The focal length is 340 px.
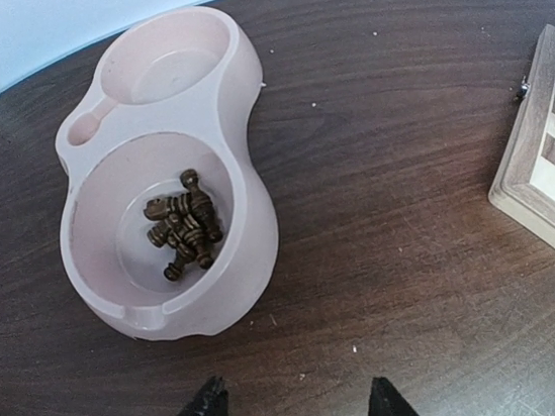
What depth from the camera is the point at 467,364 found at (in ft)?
0.63

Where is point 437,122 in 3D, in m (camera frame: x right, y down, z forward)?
(0.139, -0.076, 0.268)

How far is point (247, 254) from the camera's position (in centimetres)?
19.6

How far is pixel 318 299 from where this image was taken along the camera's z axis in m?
0.22

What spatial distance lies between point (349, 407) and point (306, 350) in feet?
0.16

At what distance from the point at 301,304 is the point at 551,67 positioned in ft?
1.15

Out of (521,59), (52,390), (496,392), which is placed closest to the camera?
(496,392)

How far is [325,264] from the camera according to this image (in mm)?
232

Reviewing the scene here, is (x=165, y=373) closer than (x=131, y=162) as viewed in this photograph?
Yes

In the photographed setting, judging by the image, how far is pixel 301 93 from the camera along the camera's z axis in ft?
0.96

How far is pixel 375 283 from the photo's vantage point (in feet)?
0.73

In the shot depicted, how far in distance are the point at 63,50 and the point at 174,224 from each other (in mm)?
369

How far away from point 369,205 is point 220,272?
123 millimetres

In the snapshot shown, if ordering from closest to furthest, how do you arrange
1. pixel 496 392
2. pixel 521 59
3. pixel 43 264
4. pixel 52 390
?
pixel 496 392 < pixel 52 390 < pixel 43 264 < pixel 521 59

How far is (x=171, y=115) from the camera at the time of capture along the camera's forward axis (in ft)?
0.76

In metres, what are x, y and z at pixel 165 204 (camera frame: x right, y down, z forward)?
(-0.082, -0.003, 0.241)

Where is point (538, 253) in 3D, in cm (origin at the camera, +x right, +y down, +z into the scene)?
(20.7, 3.5, 21.4)

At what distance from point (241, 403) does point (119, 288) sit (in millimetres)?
113

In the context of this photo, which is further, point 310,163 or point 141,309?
point 310,163

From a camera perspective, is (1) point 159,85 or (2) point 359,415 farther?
(1) point 159,85

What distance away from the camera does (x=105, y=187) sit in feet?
0.77

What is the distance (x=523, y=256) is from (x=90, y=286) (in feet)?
1.02

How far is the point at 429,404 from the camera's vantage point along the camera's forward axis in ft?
0.61
